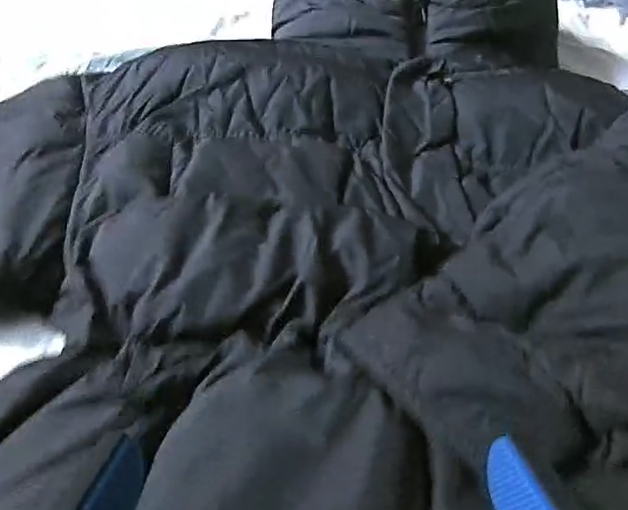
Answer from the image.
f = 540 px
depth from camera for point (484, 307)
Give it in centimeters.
around 24.8 cm
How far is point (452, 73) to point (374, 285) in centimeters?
around 27.0 cm
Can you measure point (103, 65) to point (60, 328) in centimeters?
around 33.6 cm
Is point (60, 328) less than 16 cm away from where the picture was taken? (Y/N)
N
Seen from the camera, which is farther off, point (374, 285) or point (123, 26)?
point (123, 26)
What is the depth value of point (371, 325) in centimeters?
around 24.9 cm
